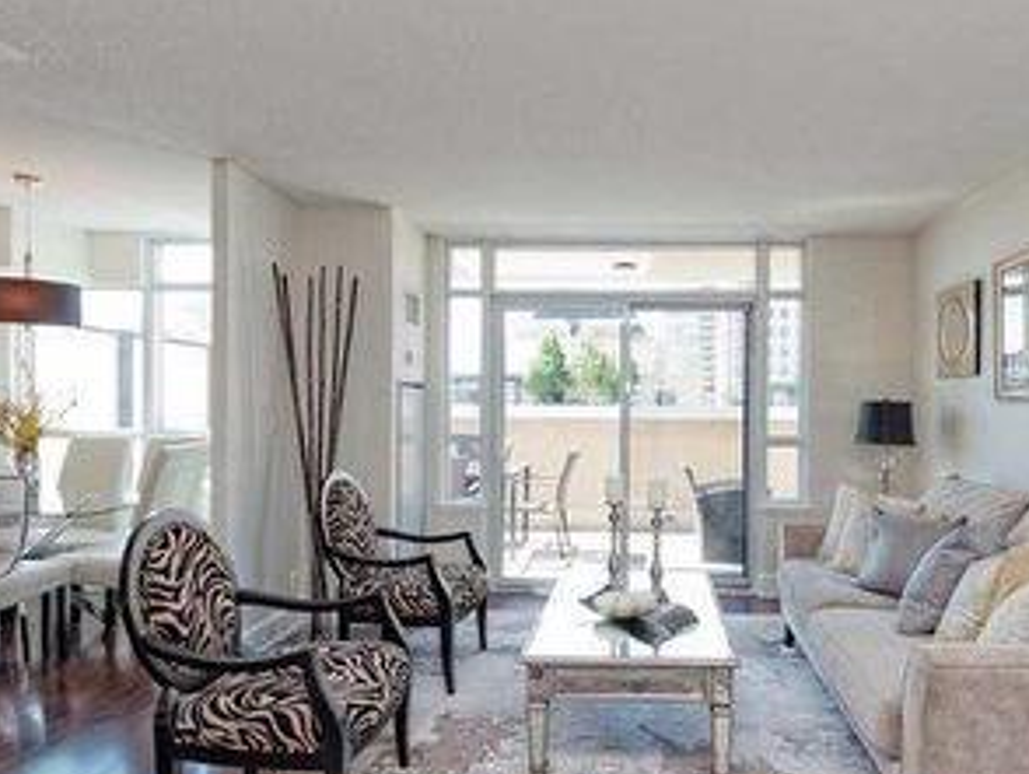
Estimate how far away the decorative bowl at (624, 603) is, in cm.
349.3
